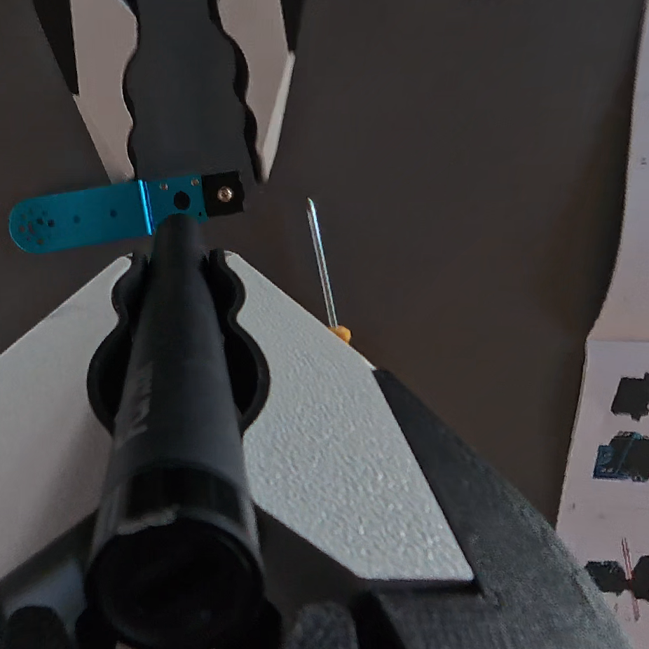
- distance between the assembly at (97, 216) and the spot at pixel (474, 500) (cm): 21.5
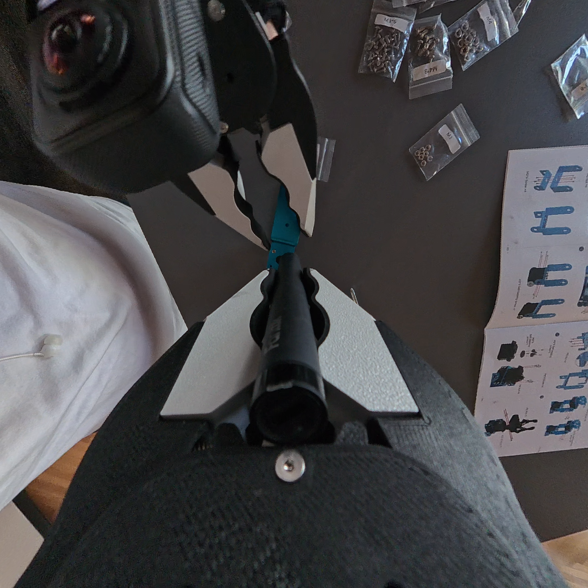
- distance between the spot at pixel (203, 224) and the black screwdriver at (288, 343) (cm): 24.3
